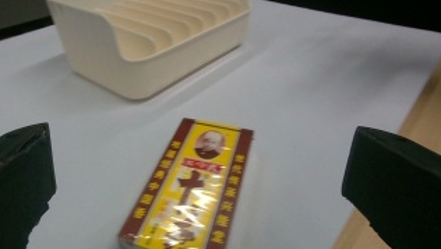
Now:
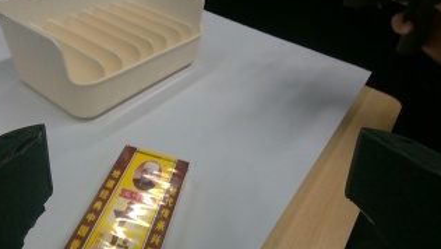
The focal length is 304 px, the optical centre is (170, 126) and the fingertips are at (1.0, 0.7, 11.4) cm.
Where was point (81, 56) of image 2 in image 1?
[131, 35]
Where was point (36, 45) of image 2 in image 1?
[87, 26]
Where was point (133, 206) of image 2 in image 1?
[198, 174]
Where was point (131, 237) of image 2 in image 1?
[200, 204]
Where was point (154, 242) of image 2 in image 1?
[225, 209]
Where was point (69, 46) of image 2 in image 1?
[118, 28]
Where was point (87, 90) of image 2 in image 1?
[139, 67]
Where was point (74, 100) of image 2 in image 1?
[126, 79]
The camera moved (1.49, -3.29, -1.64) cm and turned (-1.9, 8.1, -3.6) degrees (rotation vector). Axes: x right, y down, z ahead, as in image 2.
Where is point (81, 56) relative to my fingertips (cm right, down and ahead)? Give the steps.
In image 1: (131, 35)
Lens distortion: small
With the camera's turn undone = (131, 35) rotated by (1.9, -8.1, 3.6) degrees = (92, 17)
Parallax in y = 17 - 56 = -39 px
Pixels from centre = 17 - 126 = -109 px
Depth = (focal length × move down - pixels from centre × move ahead) / parallax = (304 × (-3.29) - (-109) × (-1.64)) / (-39) = (-1000.16 - 178.76) / (-39) = -1178.92 / (-39) = 30.2 cm
Right of the camera = (x - centre x) × depth / focal length = (81 - 170) × 30.2 / 304 = -8.8 cm
Down from the camera = (y - centre y) × depth / focal length = (56 - 126) × 30.2 / 304 = -7.0 cm
From the fingertips = (right, down, depth) - fingertips = (-8.8, -7.0, 30.2) - (1.0, 0.7, 11.4) = (-9.8, -7.7, 18.8) cm
If I closed now, would that point be between the fingertips? no
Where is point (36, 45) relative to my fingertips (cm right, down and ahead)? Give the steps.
In image 1: (87, 26)
Lens distortion: small
With the camera's turn undone = (87, 26) rotated by (1.9, -8.1, 3.6) degrees = (45, 3)
Parallax in y = 3 - 45 = -42 px
Pixels from centre = 3 - 126 = -123 px
Depth = (focal length × move down - pixels from centre × move ahead) / parallax = (304 × (-3.29) - (-123) × (-1.64)) / (-42) = (-1000.16 - 201.72) / (-42) = -1201.88 / (-42) = 28.6 cm
Right of the camera = (x - centre x) × depth / focal length = (36 - 170) × 28.6 / 304 = -12.6 cm
Down from the camera = (y - centre y) × depth / focal length = (45 - 126) × 28.6 / 304 = -7.6 cm
From the fingertips = (right, down, depth) - fingertips = (-12.6, -7.6, 28.6) - (1.0, 0.7, 11.4) = (-13.6, -8.3, 17.2) cm
If I closed now, would that point be between the fingertips? no
